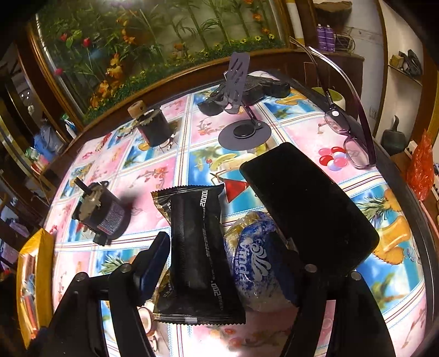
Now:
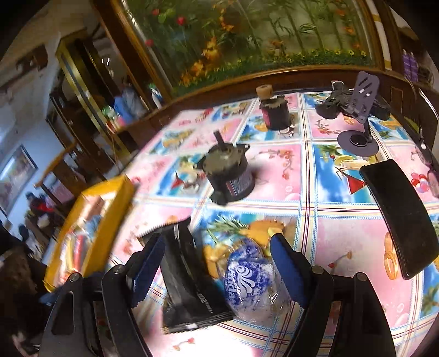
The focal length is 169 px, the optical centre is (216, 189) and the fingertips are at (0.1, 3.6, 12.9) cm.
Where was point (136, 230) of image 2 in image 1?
[61, 280]
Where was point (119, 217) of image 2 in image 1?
[49, 270]
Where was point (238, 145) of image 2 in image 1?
[101, 184]
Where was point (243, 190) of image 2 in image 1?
[117, 227]
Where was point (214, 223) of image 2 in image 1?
[105, 264]
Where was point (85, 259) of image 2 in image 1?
[36, 317]
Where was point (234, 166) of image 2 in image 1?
[96, 209]
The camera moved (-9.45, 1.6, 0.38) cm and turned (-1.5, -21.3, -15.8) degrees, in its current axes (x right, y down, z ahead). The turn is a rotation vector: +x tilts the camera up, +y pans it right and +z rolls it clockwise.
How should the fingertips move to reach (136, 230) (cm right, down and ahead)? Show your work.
Same point in image 1: (61, 280)
Lens distortion: too large to triangulate
Depth ~ 27.2 cm
Right of the camera ~ -14.3 cm
Down from the camera ~ 7.3 cm
Offset = (right, down, depth) - fingertips = (-14.3, 7.3, 27.2) - (0.1, 3.6, 12.9) = (-14.4, 3.7, 14.3) cm
Between the fingers? no
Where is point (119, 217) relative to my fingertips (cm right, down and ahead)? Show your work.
Same point in image 1: (49, 270)
Lens distortion: too large to triangulate
Depth ~ 30.4 cm
Right of the camera ~ -20.1 cm
Down from the camera ~ 5.8 cm
Offset = (right, down, depth) - fingertips = (-20.1, 5.8, 30.4) - (0.1, 3.6, 12.9) = (-20.2, 2.2, 17.5) cm
Between the fingers? no
